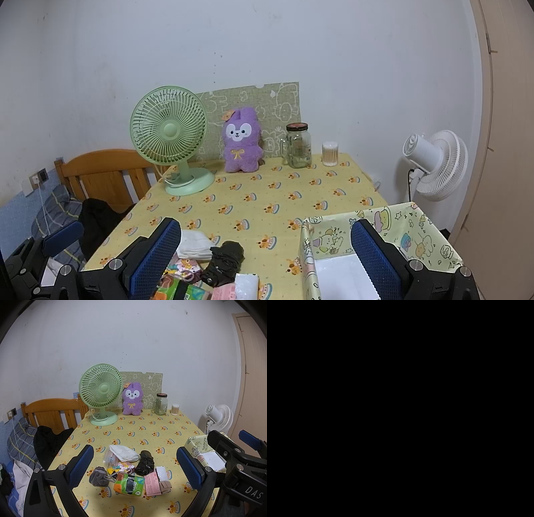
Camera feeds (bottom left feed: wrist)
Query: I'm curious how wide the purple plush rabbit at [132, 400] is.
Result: It's about 12.4 cm across.
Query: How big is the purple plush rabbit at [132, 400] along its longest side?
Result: Estimated 22.0 cm.
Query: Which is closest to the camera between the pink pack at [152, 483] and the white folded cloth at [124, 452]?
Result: The pink pack, it seems.
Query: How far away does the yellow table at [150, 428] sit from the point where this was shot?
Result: Its depth is about 52.9 cm.
